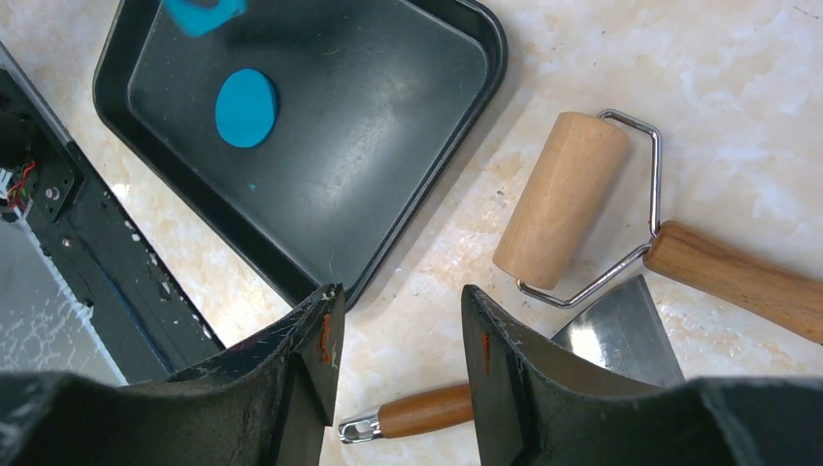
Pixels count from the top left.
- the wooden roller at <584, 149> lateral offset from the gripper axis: right by 9 cm
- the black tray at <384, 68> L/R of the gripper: left
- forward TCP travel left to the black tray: 21 cm
